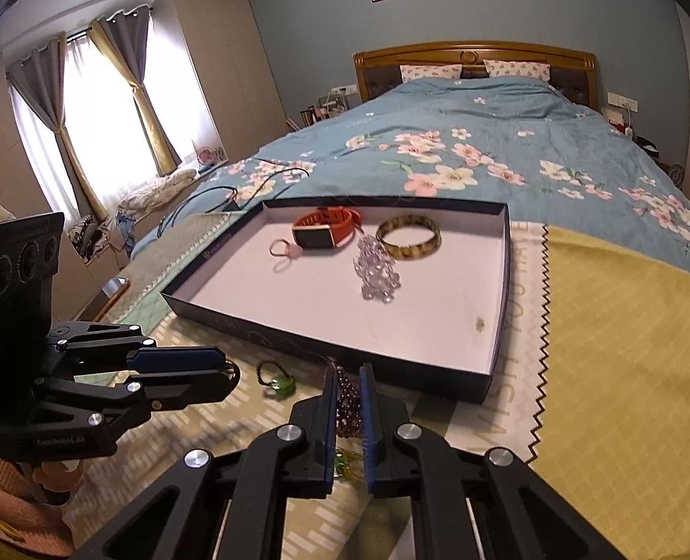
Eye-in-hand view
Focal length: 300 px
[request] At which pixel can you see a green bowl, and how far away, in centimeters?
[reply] I can't spot any green bowl.
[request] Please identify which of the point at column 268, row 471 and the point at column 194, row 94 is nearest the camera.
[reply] the point at column 268, row 471
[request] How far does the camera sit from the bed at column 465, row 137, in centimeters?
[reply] around 74.9 centimeters
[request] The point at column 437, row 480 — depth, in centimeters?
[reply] around 5.7 centimeters
